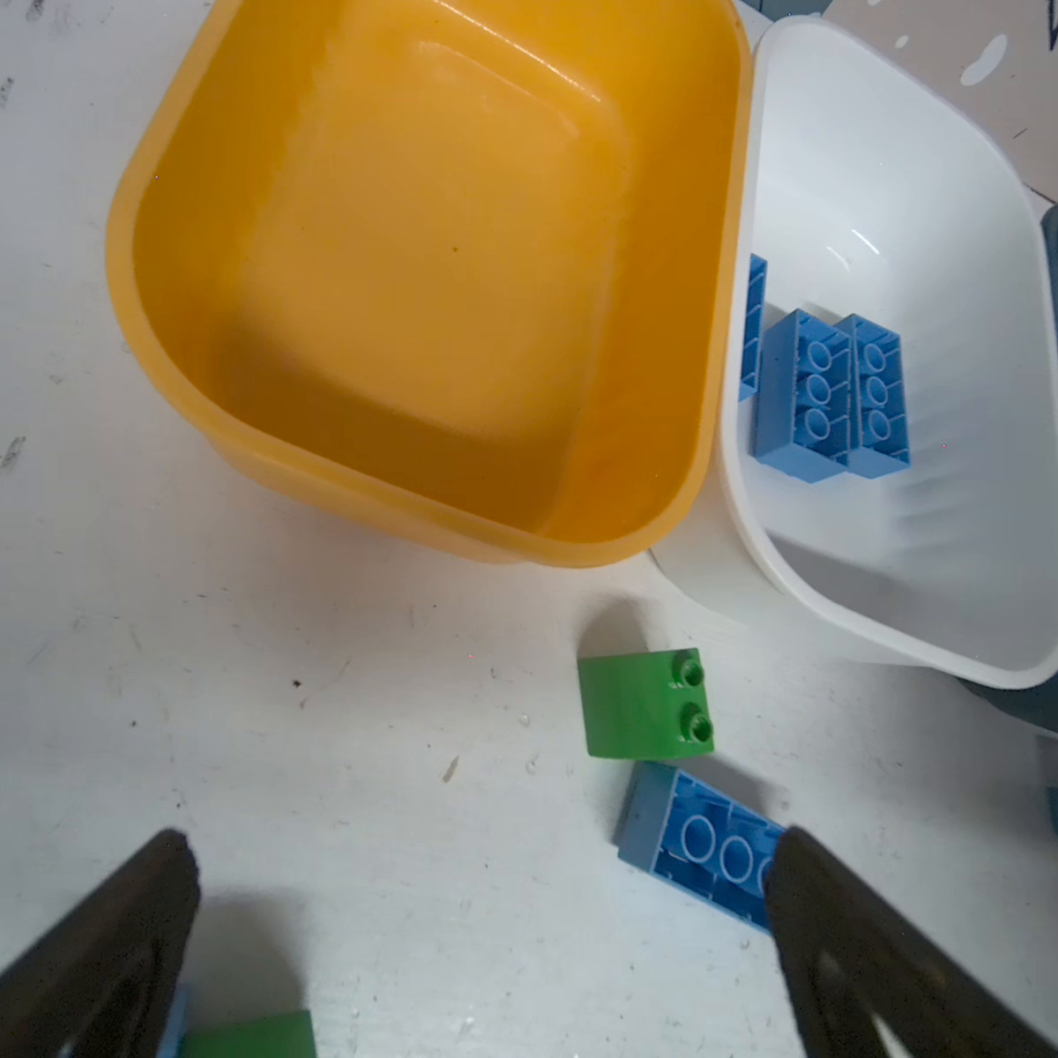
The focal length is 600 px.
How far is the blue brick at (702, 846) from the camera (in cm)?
19.8
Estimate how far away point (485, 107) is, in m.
0.258
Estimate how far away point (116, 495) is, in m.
0.179
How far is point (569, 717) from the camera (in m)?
0.211
